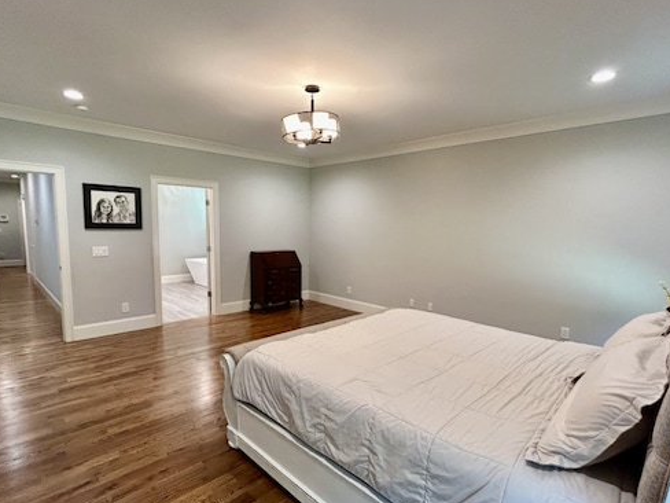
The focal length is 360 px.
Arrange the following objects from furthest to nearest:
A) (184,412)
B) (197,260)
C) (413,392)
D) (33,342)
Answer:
(197,260) > (33,342) > (184,412) > (413,392)

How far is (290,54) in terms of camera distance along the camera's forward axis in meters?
2.48

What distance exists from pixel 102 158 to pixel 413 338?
4261 millimetres

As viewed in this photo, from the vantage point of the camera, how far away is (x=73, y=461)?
2.13m

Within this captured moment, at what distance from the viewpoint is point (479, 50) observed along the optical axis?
7.93 feet

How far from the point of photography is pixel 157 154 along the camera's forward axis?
4826 mm

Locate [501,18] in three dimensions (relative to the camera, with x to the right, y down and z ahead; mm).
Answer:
(927, -1288, 2053)

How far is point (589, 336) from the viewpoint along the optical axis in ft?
12.2

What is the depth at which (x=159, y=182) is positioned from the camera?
192 inches

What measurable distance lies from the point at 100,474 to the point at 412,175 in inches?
182

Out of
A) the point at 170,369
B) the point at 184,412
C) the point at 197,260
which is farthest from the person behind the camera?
the point at 197,260

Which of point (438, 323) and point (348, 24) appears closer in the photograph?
point (348, 24)

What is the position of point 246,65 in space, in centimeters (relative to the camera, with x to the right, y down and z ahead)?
(-64, -134, 266)

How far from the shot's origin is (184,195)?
869 cm

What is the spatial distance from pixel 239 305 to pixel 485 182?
13.5 ft

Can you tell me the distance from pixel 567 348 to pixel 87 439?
321 centimetres

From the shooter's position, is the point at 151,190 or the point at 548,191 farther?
the point at 151,190

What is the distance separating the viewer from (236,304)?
584cm

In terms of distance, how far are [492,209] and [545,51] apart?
216cm

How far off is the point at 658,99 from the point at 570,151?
2.46 ft

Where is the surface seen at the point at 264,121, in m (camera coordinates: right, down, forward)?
(-0.80, -1.46, 4.12)

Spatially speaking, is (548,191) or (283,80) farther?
(548,191)

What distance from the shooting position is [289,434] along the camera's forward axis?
1.86m
